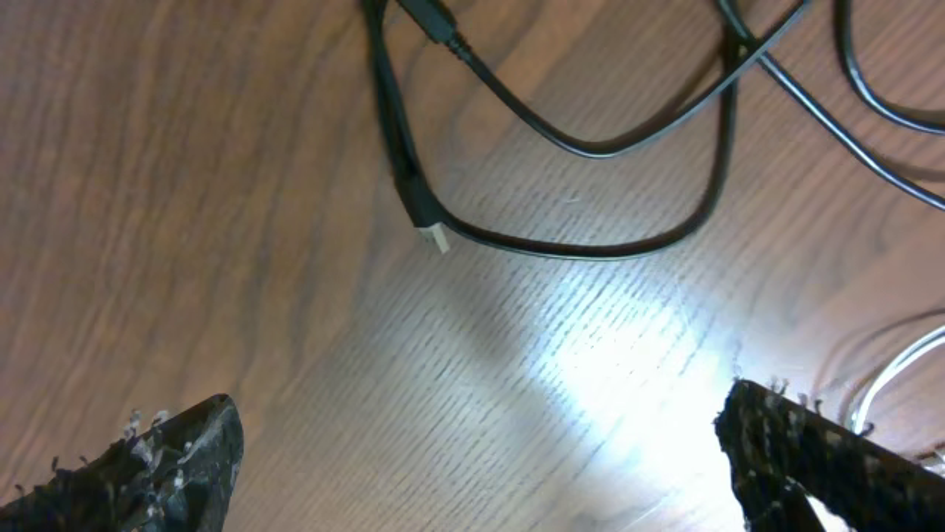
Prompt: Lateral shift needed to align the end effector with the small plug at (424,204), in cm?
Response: left 1.9 cm

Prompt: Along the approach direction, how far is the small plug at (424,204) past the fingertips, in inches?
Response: 4.6 in

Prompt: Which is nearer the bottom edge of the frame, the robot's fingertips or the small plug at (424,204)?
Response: the robot's fingertips

